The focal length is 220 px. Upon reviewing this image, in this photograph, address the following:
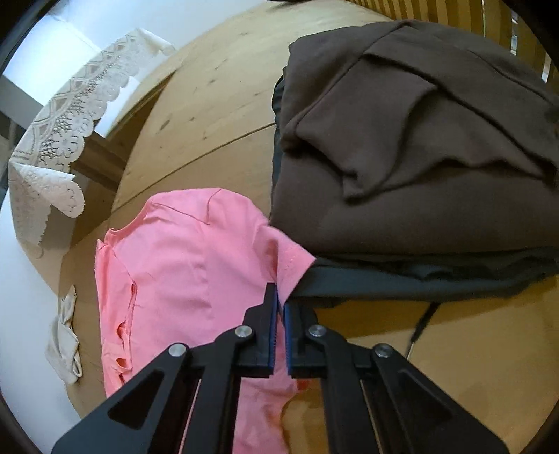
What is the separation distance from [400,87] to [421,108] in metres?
0.02

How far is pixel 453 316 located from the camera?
0.298 feet

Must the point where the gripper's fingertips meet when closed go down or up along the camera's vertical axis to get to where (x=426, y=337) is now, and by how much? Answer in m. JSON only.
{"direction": "down", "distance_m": 0.024}

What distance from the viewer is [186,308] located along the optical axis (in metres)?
0.17

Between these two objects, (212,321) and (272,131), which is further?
(272,131)

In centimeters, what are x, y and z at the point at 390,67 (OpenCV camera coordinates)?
(7.4, -11.1, 9.6)

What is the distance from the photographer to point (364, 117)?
10.6 centimetres

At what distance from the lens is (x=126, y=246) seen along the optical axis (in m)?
0.26

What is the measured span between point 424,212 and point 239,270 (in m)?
0.13

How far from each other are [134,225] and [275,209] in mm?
242

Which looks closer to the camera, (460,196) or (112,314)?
(460,196)

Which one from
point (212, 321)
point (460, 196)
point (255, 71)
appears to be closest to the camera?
point (460, 196)

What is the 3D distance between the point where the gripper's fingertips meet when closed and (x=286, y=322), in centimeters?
4.2

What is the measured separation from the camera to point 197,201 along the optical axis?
202mm

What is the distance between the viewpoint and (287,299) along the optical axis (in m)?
0.11

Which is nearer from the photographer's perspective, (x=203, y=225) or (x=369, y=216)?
(x=369, y=216)

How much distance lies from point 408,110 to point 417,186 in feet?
0.14

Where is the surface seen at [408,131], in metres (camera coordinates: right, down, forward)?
(0.070, -0.056, 0.092)

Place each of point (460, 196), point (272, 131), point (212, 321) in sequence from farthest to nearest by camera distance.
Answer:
point (272, 131), point (212, 321), point (460, 196)

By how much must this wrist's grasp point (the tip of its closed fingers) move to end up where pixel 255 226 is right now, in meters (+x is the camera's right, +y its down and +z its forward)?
(-0.019, -0.043, 0.031)

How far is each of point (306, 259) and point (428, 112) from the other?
0.361 ft

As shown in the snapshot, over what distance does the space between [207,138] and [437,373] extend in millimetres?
332

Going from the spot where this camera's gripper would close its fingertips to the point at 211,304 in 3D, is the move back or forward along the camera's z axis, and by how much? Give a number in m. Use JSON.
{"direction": "forward", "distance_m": 0.033}

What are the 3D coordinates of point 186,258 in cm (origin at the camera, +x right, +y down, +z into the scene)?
(-8.7, 2.3, 18.9)

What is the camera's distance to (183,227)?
0.20 m

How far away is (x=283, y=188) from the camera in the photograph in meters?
0.12

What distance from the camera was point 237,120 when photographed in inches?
9.44
